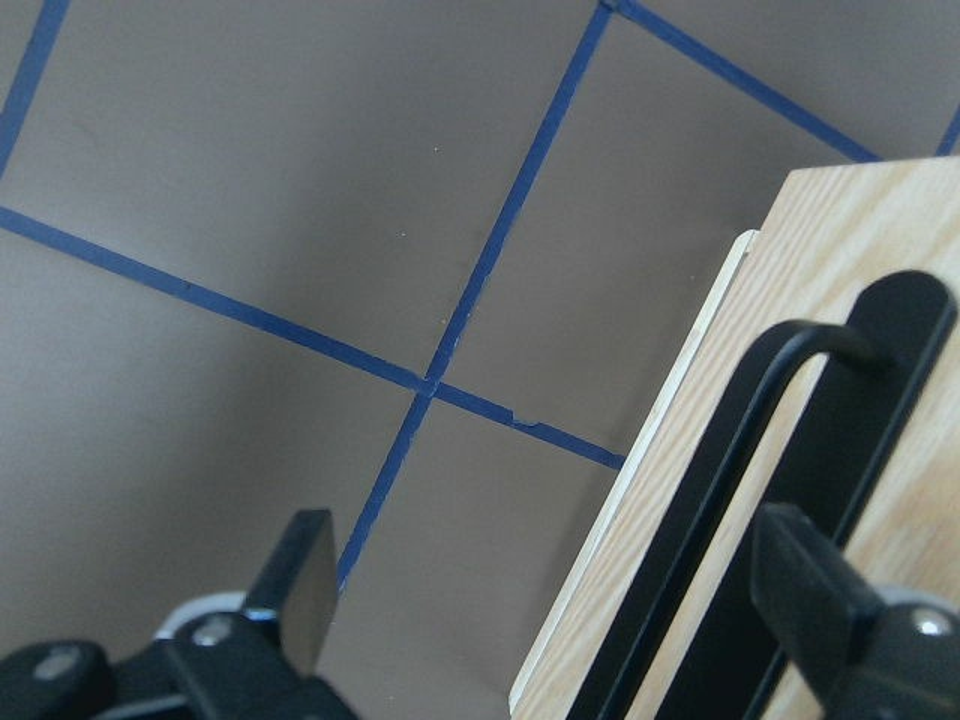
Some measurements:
end effector lateral offset to the handle seen at (720, 495): right by 0.046 m
the handle seen at (720, 495) forward offset from the gripper tips along the gripper's pointing direction: 0.020 m
